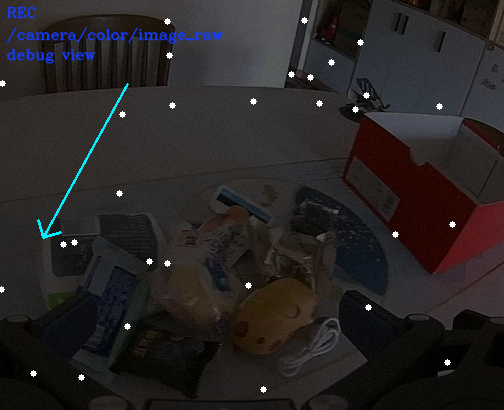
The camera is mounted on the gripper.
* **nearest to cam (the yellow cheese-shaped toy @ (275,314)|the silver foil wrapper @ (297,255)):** the yellow cheese-shaped toy
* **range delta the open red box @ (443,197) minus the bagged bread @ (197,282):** 11.9 centimetres
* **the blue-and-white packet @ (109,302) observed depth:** 27.7 centimetres
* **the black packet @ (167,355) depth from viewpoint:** 25.0 centimetres
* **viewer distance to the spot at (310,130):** 68.0 centimetres
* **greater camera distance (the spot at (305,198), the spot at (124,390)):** the spot at (305,198)
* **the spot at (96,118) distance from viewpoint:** 56.2 centimetres
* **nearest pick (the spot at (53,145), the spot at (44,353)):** the spot at (44,353)
